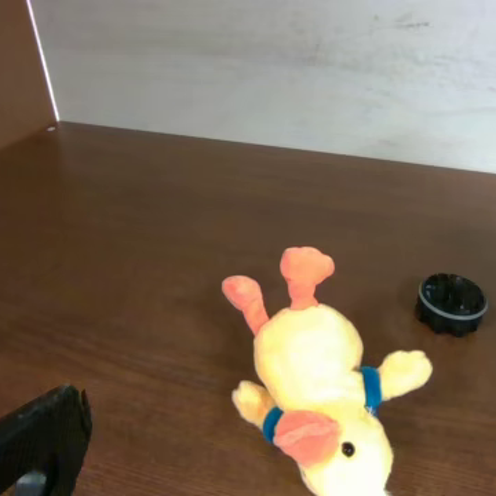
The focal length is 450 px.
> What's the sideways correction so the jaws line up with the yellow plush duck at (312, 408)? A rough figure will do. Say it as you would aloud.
Right five millimetres
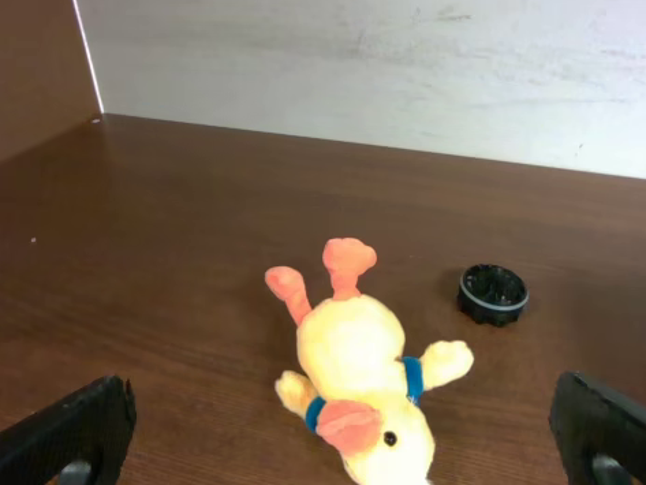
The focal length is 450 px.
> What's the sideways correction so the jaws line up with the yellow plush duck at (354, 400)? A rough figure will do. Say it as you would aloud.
Right five millimetres
